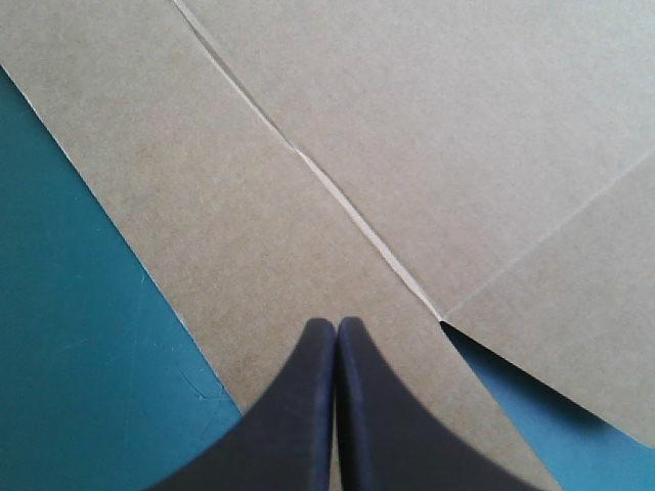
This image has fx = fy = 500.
### whats closer to the camera point column 86, row 274 or point column 467, row 446
Format: JSON
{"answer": "point column 467, row 446"}

### Can you estimate how far point column 448, row 464 is from point column 150, row 427, in centimetres? Format: JSON
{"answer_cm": 20.1}

### Estimate the distance from the camera to point column 491, row 469. I need it in centimetres. Format: JSON
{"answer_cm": 6.3}

### If I'm looking through this camera, how far away is point column 125, row 163, in centimetres? Format: JSON
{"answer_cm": 26.7}

### Compute the depth of point column 492, row 467 in camera coordinates. I need it in centimetres. Format: JSON
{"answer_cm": 6.4}

